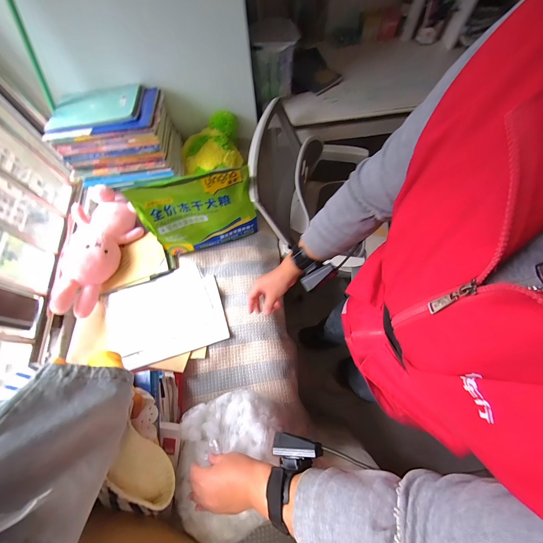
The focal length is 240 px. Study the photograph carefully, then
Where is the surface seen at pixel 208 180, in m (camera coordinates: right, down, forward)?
(-0.160, -0.230, 0.619)

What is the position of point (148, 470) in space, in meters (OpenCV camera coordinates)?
(-0.209, 0.339, 0.416)

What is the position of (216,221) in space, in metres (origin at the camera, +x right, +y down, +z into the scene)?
(-0.162, -0.148, 0.722)

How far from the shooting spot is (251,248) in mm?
818

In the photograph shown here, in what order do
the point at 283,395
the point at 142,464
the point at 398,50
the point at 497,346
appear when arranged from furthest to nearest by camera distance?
1. the point at 398,50
2. the point at 283,395
3. the point at 142,464
4. the point at 497,346

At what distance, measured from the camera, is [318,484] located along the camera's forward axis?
0.29m

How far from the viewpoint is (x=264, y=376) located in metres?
0.66

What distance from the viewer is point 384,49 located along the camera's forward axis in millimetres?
1197

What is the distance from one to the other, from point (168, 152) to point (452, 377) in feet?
3.54

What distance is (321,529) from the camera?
25.9 centimetres

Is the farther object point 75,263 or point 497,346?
point 75,263

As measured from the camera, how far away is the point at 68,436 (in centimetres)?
34.1

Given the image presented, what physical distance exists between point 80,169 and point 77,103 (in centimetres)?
19.1

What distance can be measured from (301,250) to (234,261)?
14.67 inches

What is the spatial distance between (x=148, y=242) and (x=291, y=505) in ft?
2.50

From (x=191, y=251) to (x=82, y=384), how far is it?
486mm

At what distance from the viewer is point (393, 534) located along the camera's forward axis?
0.22 m

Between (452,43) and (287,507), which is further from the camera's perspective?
(452,43)

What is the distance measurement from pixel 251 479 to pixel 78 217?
834mm

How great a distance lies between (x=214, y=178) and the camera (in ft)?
2.04

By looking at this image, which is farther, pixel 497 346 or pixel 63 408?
pixel 63 408

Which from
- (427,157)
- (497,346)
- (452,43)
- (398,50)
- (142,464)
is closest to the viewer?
(497,346)

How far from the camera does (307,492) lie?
29.1cm
